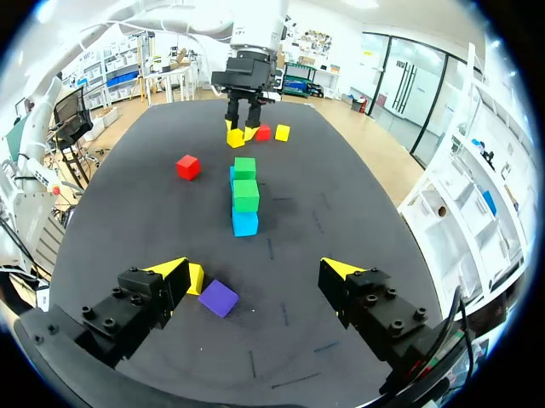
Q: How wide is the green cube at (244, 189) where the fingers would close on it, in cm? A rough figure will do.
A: Around 3 cm
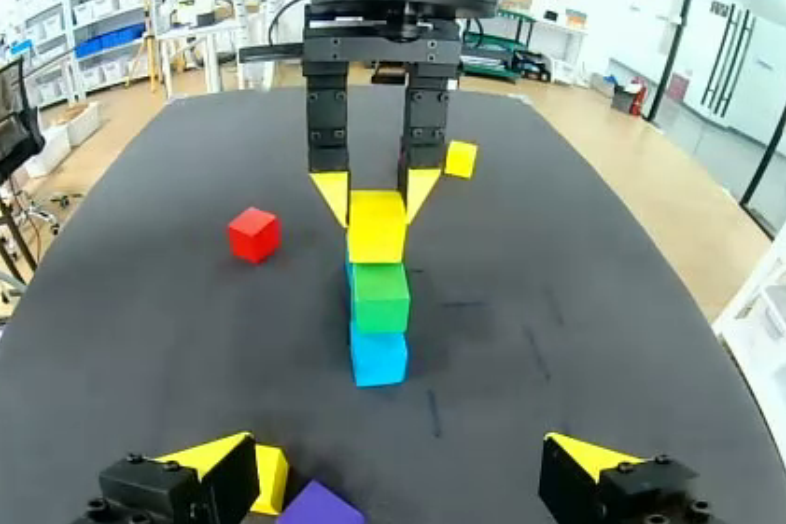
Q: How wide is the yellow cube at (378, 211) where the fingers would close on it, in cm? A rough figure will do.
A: Around 3 cm
